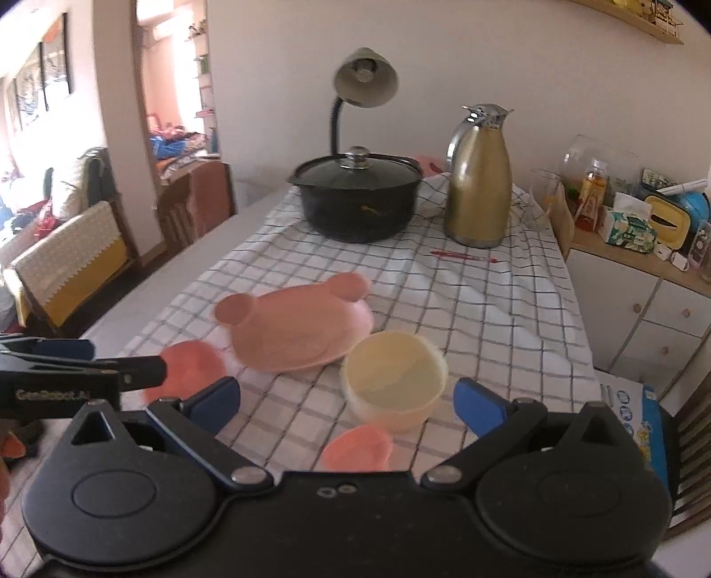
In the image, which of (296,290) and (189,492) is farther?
(296,290)

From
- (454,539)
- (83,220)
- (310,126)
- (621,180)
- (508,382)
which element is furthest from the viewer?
(83,220)

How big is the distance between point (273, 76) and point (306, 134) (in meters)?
0.265

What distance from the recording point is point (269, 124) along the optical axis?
1.094 m

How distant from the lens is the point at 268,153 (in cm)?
117.3

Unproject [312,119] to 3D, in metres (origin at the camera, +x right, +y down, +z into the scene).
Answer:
(-0.126, -0.637, 1.024)

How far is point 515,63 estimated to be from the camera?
669 mm

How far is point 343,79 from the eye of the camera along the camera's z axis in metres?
0.623

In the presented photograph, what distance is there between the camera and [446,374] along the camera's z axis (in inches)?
13.16

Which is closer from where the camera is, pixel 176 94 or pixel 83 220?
pixel 83 220

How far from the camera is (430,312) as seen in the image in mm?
495

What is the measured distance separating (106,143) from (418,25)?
6.194 ft

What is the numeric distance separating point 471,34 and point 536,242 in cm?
63.5

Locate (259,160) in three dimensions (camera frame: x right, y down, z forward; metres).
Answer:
(-0.359, -0.569, 1.208)

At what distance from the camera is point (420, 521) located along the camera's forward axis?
4.5cm

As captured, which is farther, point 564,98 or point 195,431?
point 564,98

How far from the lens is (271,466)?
31.3cm

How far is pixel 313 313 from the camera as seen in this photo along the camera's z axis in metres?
0.488

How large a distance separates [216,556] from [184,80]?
3821 millimetres

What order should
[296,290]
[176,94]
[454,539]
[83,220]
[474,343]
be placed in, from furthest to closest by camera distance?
[176,94] → [83,220] → [296,290] → [474,343] → [454,539]

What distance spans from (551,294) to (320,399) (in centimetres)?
43.5

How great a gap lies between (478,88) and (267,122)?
29.92 inches

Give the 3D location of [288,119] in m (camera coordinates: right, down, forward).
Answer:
(-0.218, -0.662, 1.056)
